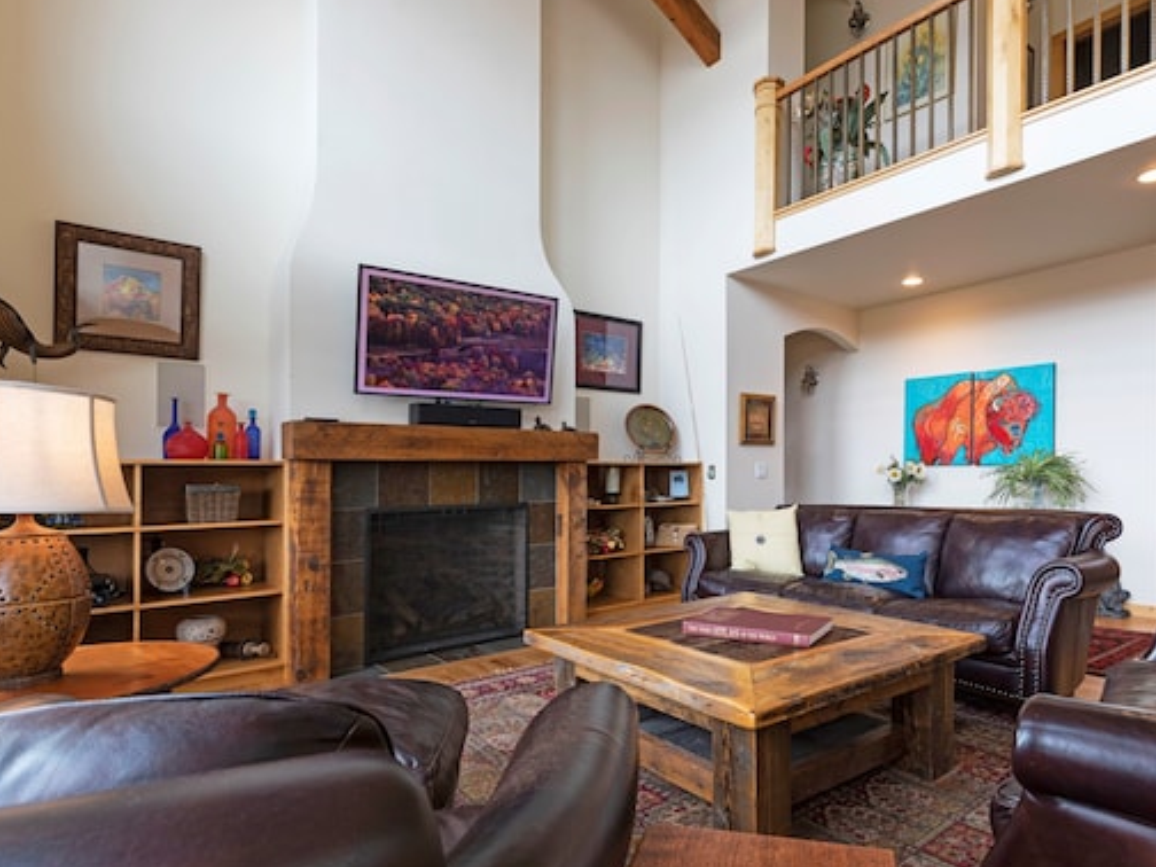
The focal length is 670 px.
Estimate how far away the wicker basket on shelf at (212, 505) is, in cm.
321.1
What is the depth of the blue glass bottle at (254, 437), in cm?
339.5
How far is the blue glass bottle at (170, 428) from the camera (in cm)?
325.0
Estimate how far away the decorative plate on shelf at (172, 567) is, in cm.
311.3
